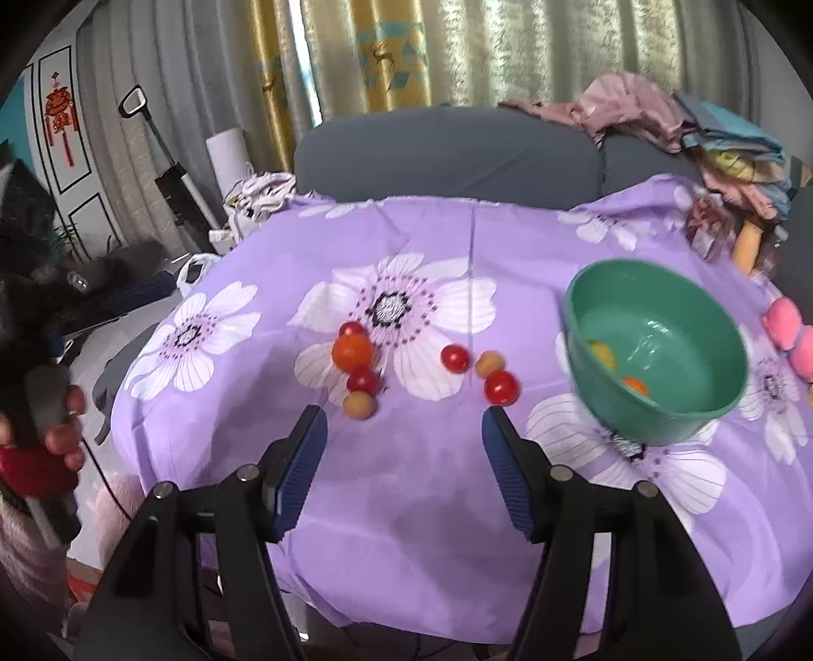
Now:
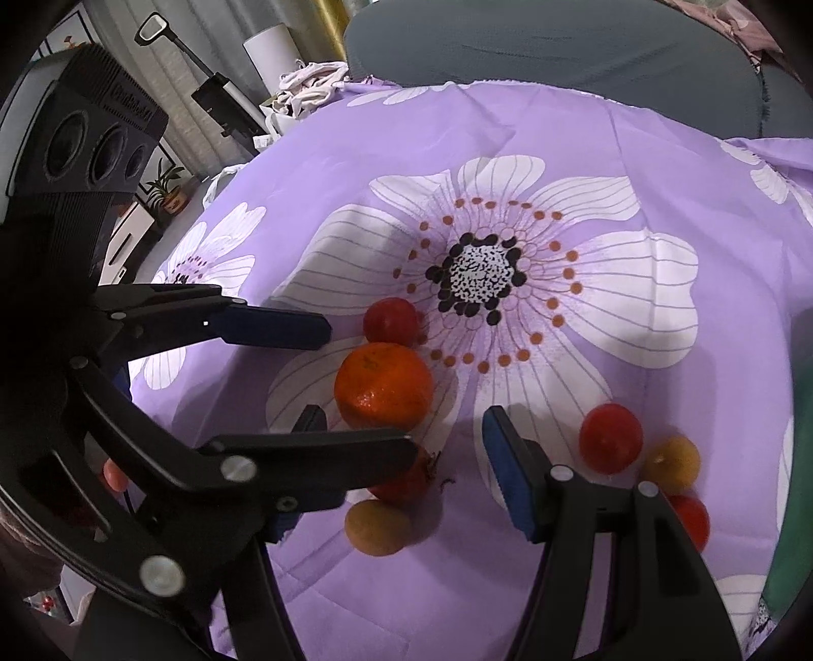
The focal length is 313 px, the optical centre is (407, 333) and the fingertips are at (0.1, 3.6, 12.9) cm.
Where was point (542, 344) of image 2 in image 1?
[421, 333]
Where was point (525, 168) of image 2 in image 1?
[412, 259]
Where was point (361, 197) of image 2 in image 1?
[327, 278]
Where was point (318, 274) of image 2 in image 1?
[313, 314]
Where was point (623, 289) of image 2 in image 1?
[456, 304]
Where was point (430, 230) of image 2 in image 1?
[365, 293]
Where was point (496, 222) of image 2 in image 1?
[396, 286]
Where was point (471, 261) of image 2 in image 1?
[385, 304]
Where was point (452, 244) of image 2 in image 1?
[376, 298]
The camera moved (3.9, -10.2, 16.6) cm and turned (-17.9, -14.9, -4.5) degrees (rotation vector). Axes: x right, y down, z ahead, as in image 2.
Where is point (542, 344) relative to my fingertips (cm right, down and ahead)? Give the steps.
In image 1: (421, 333)
Lens distortion: small
Corrected for the turn = (421, 333) rotated by (17.9, 14.9, 4.5) degrees = (513, 234)
Disparity in y = 234 − 344 = -110 px
Pixels from centre = 234 − 333 = -99 px
Depth = (focal length × move down − pixels from centre × move ahead) ÷ disparity = (313 × (-10.2) − (-99) × 16.6) ÷ (-110) = (-3192.6 − (-1643.4)) ÷ (-110) = -1549.2 ÷ (-110) = 14.1 cm
Right of the camera ≈ 6.5 cm
Down from the camera ≈ 0.6 cm
From the fingertips = (right, down, depth) − fingertips = (6.5, 0.6, 14.1) − (0.1, 3.6, 12.9) = (6.4, -3.0, 1.2) cm
Between the fingers? no
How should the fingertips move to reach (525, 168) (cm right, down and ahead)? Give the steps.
In image 1: (412, 259)
Lens distortion: too large to triangulate
Depth ≈ 18.7 cm
Right of the camera ≈ 8.3 cm
Down from the camera ≈ -11.6 cm
From the fingertips = (right, down, depth) − fingertips = (8.3, -11.6, 18.7) − (0.1, 3.6, 12.9) = (8.2, -15.2, 5.8) cm
Between the fingers? no
